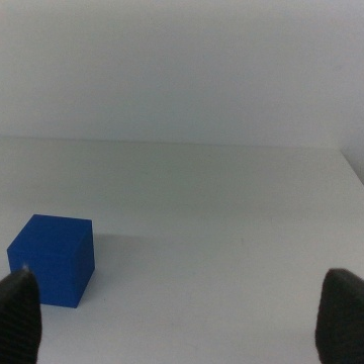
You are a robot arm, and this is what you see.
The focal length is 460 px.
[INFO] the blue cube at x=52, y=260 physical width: 7.3 centimetres.
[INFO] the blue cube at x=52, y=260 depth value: 33.7 centimetres.
